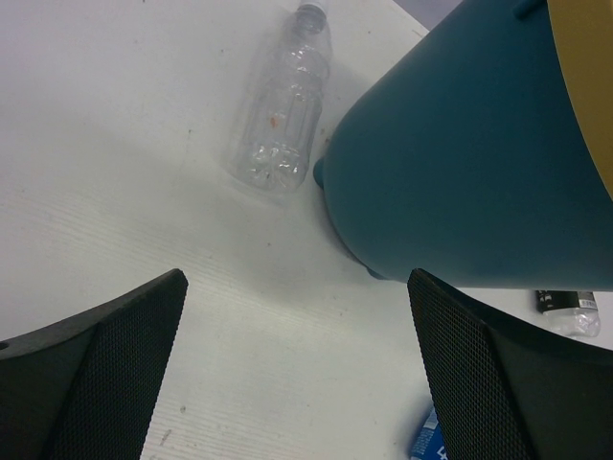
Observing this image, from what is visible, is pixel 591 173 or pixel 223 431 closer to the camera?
pixel 591 173

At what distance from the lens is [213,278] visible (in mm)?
321

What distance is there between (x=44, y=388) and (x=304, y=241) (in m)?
0.292

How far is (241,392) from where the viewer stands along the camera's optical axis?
316 millimetres

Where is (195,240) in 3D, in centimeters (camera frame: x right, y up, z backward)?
(-10.0, -0.6, -32.0)

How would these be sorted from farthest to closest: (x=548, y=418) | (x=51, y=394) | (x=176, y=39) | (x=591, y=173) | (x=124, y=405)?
1. (x=176, y=39)
2. (x=591, y=173)
3. (x=124, y=405)
4. (x=51, y=394)
5. (x=548, y=418)

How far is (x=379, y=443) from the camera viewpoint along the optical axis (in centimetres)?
37.0

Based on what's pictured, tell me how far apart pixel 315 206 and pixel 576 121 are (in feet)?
0.830

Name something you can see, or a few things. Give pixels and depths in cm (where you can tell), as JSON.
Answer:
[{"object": "bin wall", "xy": [460, 163], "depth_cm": 20.8}, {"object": "clear bottle", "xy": [283, 115]}]

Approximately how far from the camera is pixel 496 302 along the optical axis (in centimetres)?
48.3

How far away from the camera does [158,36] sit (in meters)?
0.334

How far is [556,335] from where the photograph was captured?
76mm

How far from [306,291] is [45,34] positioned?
0.997 ft

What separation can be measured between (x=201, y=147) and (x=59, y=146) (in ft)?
0.355

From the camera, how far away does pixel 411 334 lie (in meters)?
0.410

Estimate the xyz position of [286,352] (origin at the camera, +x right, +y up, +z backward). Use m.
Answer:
(-0.024, -0.109, -0.341)

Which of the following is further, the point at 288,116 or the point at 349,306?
the point at 349,306

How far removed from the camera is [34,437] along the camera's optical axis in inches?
3.08
